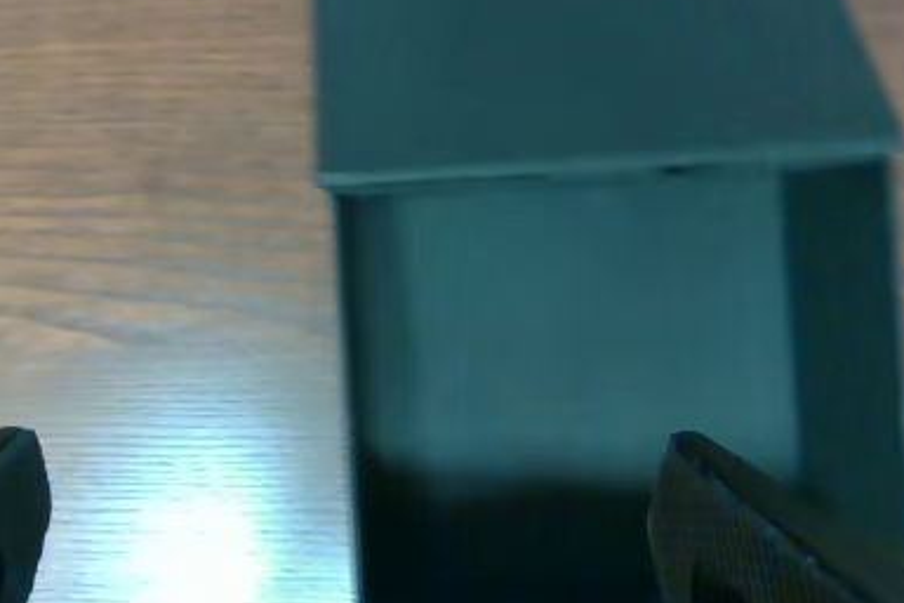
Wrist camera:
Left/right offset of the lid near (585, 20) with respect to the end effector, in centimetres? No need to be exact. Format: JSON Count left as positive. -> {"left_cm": -9}
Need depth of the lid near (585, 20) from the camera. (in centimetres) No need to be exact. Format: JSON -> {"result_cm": 28}
